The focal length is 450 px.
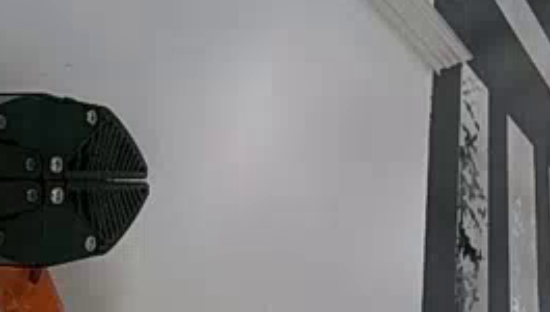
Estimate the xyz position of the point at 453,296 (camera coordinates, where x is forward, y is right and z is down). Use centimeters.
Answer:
(208.6, 84.8, 66.7)

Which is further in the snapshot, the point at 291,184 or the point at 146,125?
the point at 291,184

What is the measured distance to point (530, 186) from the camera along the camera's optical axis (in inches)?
125.49

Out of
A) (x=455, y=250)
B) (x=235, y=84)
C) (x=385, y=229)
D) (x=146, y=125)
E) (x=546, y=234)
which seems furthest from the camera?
(x=546, y=234)

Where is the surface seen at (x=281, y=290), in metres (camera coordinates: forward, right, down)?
(0.316, 0.004, 0.095)

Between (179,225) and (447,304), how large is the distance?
2.07m

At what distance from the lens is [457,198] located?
2290 millimetres

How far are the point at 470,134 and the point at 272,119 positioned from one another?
8.094ft

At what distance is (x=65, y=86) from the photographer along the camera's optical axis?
0.24m

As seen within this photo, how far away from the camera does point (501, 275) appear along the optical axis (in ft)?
8.38

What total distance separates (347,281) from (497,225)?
259.8 centimetres

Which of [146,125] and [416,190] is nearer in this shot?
[146,125]

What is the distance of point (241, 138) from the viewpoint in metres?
0.32

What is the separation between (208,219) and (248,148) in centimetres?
6.1

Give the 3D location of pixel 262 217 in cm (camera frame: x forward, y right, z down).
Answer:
(31.5, -0.9, 4.3)

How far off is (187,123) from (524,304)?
10.115ft

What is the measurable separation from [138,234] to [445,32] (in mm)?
405

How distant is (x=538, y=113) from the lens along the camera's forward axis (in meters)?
3.62

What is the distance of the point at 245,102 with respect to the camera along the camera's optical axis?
0.33m

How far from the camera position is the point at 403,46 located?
19.86 inches

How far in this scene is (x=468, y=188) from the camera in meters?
2.39

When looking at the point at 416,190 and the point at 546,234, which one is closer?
the point at 416,190

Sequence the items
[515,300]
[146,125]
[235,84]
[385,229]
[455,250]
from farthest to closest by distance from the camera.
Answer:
[515,300]
[455,250]
[385,229]
[235,84]
[146,125]
